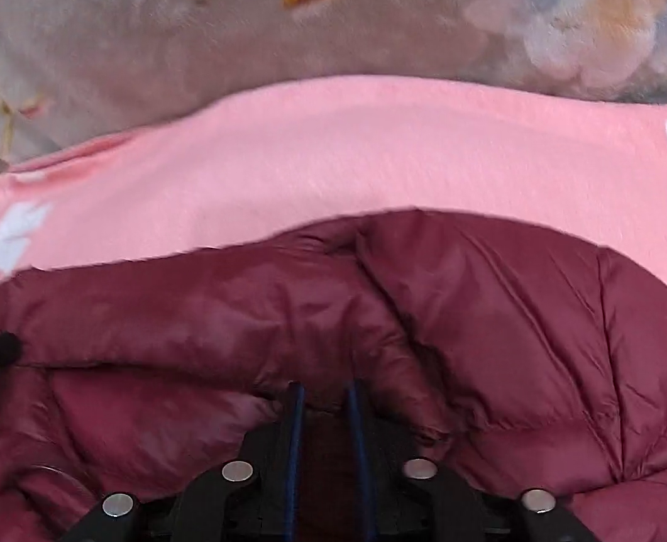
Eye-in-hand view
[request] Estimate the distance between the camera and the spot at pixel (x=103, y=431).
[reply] 130 millimetres
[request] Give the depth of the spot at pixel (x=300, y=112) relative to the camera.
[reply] 226 millimetres
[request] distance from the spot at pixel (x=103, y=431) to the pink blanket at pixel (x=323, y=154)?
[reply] 168 millimetres
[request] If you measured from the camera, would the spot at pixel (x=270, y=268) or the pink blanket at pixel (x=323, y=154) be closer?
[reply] the spot at pixel (x=270, y=268)
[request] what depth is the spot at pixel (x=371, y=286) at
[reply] 120 millimetres
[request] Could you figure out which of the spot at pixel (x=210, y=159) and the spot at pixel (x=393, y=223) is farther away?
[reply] the spot at pixel (x=210, y=159)
